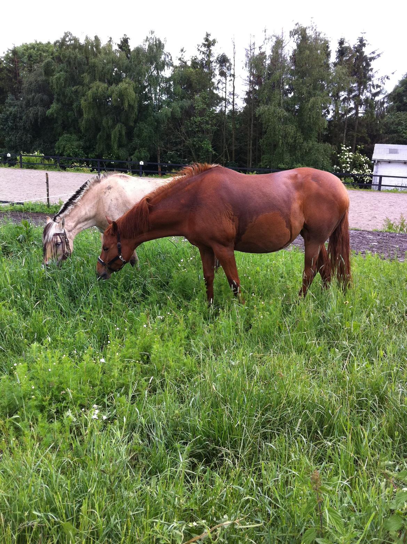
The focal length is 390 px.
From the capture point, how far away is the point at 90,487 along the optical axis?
1.95 m

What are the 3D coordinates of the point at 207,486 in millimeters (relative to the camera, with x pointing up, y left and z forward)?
(-1195, -20, 2180)

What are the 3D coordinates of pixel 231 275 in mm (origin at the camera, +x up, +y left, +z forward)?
(-43, -332, 4637)

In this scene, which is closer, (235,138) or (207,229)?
(207,229)

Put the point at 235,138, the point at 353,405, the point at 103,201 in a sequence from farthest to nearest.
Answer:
the point at 235,138 → the point at 103,201 → the point at 353,405

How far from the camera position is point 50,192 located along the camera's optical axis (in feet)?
54.8

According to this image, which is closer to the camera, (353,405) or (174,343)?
(353,405)

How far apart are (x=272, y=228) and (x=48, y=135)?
4105 cm

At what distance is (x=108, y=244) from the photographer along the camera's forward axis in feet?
15.9

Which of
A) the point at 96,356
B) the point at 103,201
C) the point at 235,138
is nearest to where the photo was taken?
the point at 96,356

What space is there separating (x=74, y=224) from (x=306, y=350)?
411 cm

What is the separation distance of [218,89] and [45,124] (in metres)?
17.9

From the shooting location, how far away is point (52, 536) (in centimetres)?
181

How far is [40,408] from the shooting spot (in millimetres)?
2877

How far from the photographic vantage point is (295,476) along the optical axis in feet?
7.04

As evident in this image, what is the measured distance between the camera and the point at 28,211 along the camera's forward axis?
11.4 meters

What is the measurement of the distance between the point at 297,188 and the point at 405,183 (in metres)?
31.1

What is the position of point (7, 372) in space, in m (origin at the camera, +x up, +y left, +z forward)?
(-0.85, 1.67, 3.33)

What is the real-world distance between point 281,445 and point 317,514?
2.21ft

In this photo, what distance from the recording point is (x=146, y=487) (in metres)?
2.04

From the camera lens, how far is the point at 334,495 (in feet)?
6.29

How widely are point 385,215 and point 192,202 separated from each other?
11.2 meters
